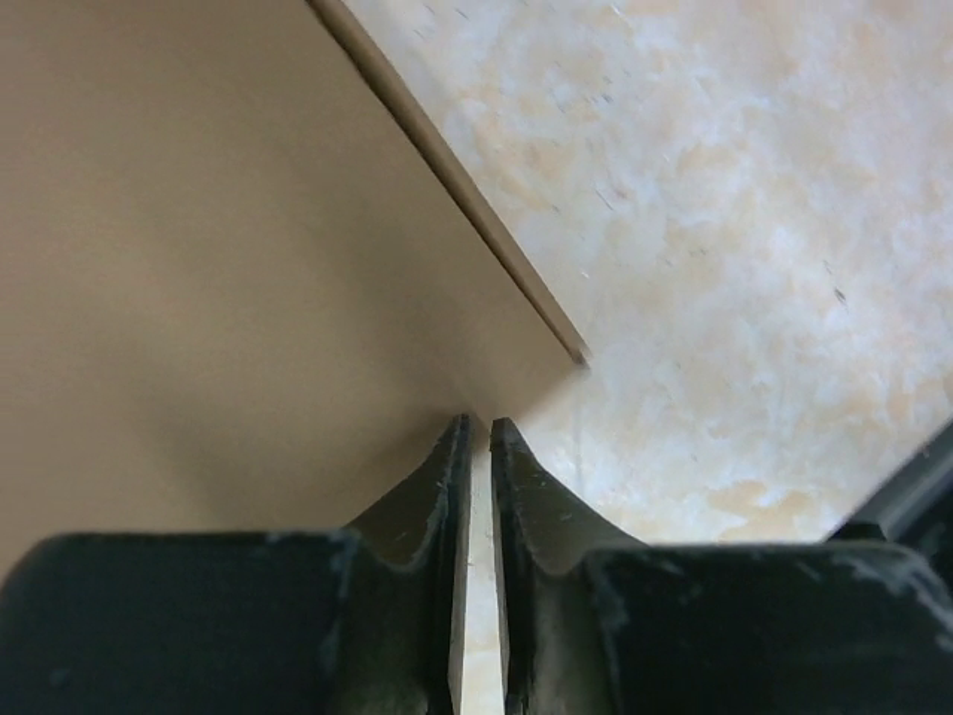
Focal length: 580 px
What distance lies between the cardboard at (x=262, y=282) and the tips of the gripper?
A: 10.0 centimeters B: 18.0 centimeters
A
